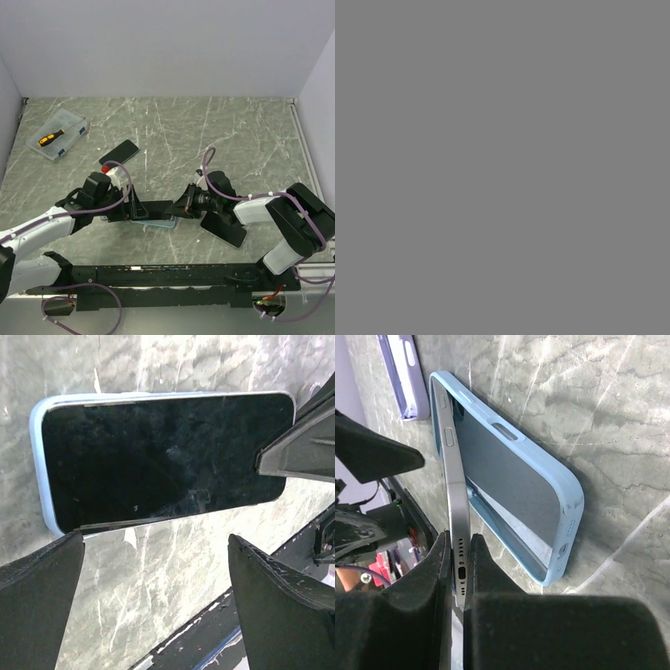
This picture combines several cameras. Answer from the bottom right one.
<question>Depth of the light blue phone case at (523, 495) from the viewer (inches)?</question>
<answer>6.2 in</answer>
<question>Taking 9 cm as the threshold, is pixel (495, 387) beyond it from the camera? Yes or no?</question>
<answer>yes</answer>
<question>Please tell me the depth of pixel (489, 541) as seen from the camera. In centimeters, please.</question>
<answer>24.5 cm</answer>
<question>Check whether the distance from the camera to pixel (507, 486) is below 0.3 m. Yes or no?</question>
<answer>yes</answer>
